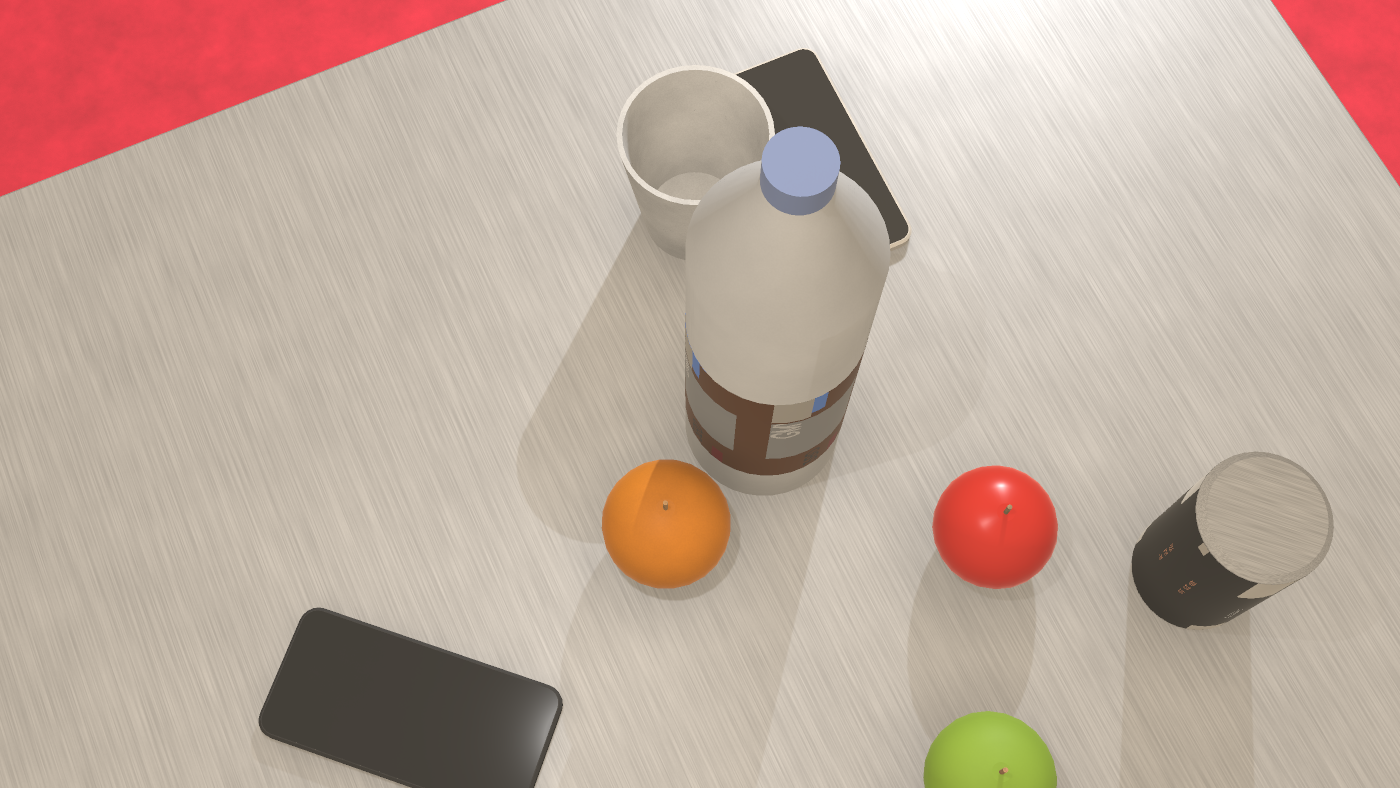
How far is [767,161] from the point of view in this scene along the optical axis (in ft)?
1.92

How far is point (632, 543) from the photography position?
0.80 metres

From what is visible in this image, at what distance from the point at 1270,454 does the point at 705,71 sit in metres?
0.36

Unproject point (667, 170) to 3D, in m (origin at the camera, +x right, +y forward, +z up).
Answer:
(-0.019, 0.915, 0.133)

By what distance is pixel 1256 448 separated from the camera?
875mm

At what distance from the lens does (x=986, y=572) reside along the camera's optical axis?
2.634 feet

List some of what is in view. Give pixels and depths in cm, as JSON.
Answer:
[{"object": "cup", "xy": [687, 143], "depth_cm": 90.0}, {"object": "can", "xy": [1232, 541], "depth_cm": 73.0}]

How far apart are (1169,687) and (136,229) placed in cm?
64.8

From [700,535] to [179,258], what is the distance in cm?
36.2

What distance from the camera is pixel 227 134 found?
93.6cm

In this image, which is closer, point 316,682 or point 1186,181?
point 316,682

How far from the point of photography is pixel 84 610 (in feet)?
2.75

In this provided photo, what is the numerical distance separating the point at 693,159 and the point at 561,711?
0.33 m

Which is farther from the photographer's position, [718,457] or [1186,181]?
[1186,181]

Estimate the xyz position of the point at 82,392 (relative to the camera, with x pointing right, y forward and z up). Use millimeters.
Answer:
(-354, 879, 1)

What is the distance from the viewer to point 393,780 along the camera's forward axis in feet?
2.63

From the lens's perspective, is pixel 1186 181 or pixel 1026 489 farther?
pixel 1186 181

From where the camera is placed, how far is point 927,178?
93.0 cm
